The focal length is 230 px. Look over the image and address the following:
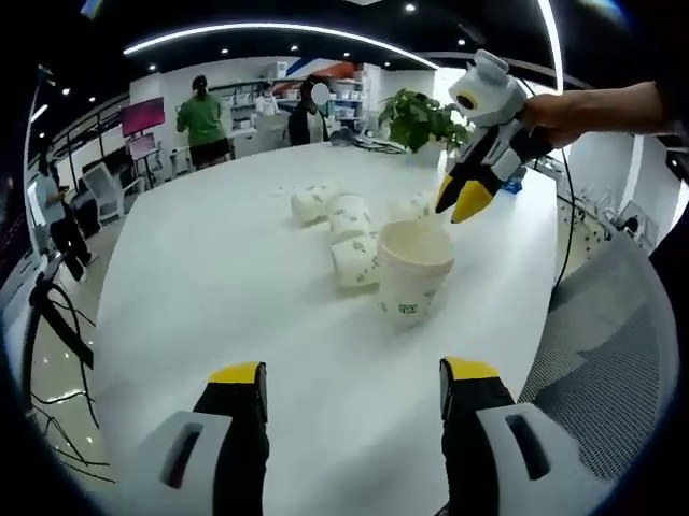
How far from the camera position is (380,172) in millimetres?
685

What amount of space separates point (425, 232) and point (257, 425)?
0.694 feet

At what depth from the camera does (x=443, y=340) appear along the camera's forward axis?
21.9 centimetres

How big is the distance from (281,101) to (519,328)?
17.532 ft

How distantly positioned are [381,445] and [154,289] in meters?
0.372

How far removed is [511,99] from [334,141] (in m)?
1.023

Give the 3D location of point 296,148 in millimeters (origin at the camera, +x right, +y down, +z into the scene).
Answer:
(-273, -565, 1050)

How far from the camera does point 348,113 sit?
4.185 meters

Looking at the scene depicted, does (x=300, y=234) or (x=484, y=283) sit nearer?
(x=484, y=283)

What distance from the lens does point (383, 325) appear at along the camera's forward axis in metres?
0.238

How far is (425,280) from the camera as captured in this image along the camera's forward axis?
187 mm

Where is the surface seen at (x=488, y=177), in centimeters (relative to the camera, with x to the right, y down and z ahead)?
(13.7, -8.1, 18.7)

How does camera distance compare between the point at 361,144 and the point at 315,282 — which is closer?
the point at 315,282

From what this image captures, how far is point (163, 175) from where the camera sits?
2.730 meters

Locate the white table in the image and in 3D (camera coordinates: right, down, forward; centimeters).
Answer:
(194, 280), at (-23.3, 3.1, 28.4)

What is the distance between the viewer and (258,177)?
0.660m

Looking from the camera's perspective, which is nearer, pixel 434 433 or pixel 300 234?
pixel 434 433

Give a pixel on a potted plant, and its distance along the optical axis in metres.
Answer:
[415,118], 0.686 metres

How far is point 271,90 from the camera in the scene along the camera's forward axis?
368.4 centimetres

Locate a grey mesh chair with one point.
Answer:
(603, 366)
